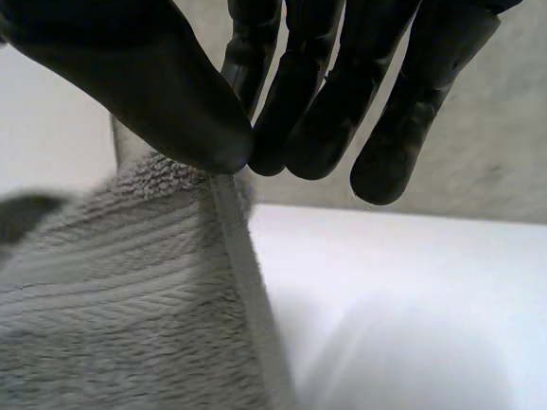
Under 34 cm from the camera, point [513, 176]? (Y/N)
N

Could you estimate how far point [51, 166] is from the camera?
Roughly 73.8 cm.

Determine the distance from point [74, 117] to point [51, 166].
11.7 cm

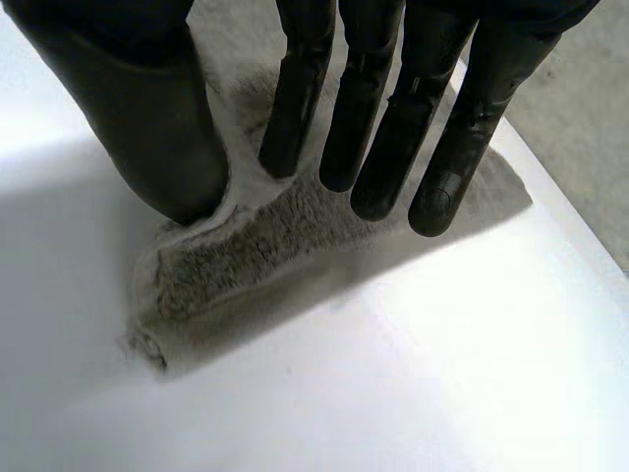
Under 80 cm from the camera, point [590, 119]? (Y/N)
Y

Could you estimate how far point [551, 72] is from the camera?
Roughly 54.6 cm.

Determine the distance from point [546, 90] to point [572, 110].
4.5 cm

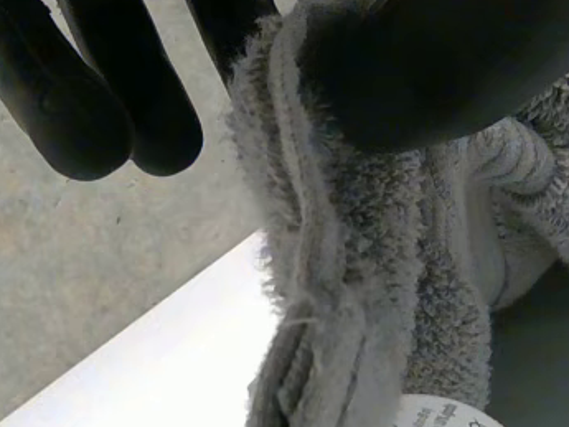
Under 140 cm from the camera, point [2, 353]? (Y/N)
Y

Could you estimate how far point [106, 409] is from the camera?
Roughly 53.7 cm.

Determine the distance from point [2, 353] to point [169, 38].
36.8 cm

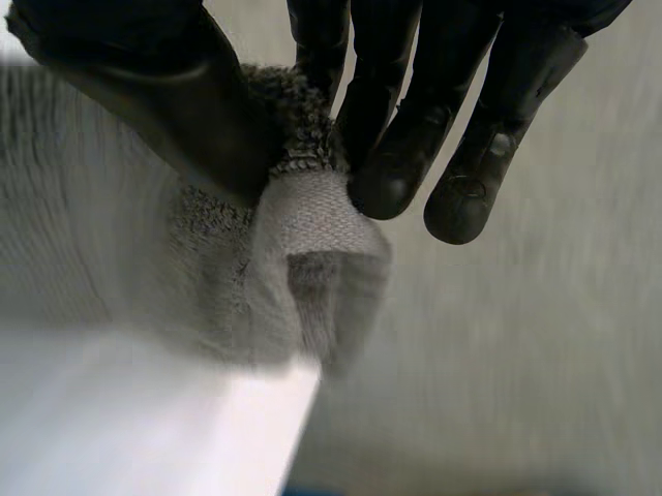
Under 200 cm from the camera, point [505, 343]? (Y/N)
Y

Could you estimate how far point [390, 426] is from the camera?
Roughly 77.1 cm.

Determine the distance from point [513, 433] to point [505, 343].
18.7 cm

